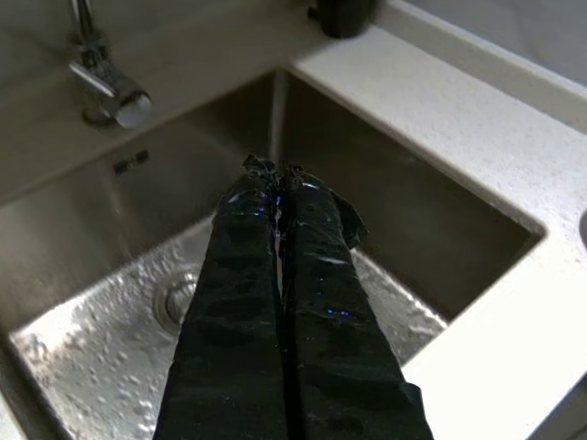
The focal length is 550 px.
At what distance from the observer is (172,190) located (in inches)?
28.82

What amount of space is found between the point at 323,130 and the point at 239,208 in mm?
625

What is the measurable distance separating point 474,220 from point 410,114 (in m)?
0.153

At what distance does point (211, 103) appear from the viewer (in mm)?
694

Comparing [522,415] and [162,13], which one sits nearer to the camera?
[522,415]

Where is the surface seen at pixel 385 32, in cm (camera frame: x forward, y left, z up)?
(79.4, -12.4, 25.9)

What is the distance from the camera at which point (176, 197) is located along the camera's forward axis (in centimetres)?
74.6

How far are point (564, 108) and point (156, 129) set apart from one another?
47.3 cm

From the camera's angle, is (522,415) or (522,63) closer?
(522,415)

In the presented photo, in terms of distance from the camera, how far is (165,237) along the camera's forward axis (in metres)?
0.787

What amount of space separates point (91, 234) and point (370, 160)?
36.0 cm

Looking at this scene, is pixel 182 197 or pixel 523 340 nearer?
pixel 523 340

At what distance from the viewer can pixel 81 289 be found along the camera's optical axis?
28.82 inches

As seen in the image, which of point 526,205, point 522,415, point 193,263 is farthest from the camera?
point 193,263

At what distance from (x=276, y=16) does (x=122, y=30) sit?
239 mm

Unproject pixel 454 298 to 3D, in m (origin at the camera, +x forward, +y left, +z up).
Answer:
(0.725, -0.198, -0.099)

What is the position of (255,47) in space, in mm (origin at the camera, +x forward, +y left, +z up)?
(766, 54, 237)

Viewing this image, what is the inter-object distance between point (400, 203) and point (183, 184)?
28.1 cm

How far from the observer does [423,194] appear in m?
0.671

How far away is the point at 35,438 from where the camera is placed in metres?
0.435

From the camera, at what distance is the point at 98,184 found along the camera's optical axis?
0.634 metres

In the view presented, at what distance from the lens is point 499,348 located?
495 millimetres

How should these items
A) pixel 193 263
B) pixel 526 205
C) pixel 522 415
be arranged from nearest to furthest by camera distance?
pixel 522 415 → pixel 526 205 → pixel 193 263
